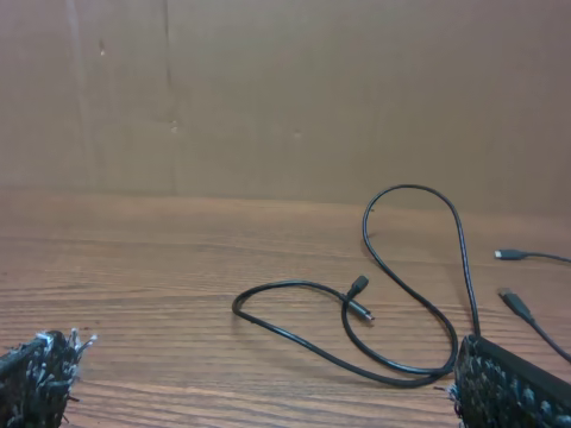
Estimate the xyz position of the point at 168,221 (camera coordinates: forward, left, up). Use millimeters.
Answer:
(553, 170, -11)

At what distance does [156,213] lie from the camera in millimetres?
575

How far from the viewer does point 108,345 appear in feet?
1.095

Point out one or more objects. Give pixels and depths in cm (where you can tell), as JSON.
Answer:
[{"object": "looped cable", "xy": [236, 304]}, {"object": "brown cardboard wall", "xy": [251, 95], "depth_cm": 57.5}]

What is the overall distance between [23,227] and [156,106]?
0.838ft

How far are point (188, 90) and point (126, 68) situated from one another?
0.315ft

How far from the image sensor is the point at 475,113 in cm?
58.2

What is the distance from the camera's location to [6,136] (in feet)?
1.978

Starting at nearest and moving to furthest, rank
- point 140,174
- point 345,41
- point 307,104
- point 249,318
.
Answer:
point 249,318
point 345,41
point 307,104
point 140,174

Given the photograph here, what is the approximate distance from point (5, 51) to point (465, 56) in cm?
67.1

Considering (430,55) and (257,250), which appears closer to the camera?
(257,250)

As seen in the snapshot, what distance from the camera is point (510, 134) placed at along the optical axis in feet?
1.950

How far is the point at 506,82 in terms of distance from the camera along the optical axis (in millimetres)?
564

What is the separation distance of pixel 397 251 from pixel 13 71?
0.620m

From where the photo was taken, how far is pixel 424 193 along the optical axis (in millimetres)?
630

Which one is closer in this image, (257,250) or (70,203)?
(257,250)

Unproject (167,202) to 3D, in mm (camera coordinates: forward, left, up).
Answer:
(608, 189, 18)

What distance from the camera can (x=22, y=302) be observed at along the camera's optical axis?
377 millimetres
